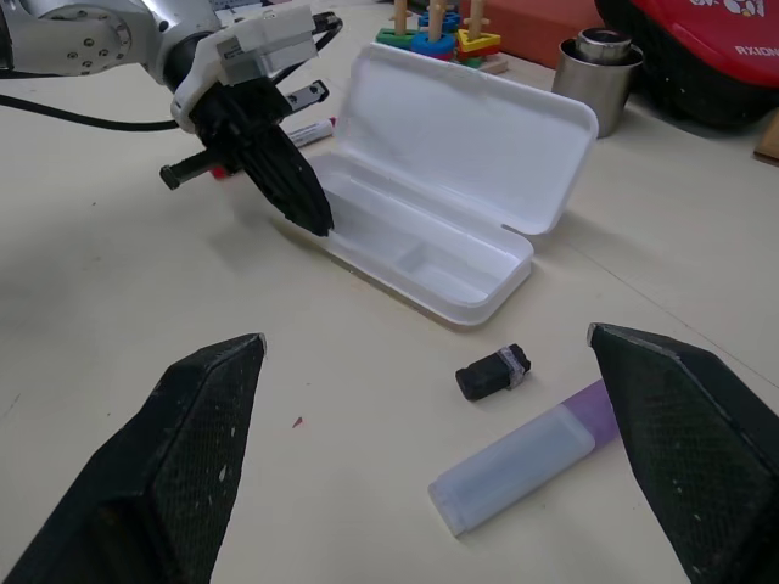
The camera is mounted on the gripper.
I need the width of the lid at (496, 146). Measure in cm. Answer: 9.1 centimetres.
What's the camera depth reading for the lid at (496, 146)? Measure in cm. Answer: 33.2 centimetres.
Give me the range from the camera to the case at (455, 161). Measure in cm. Answer: 35.3 centimetres.
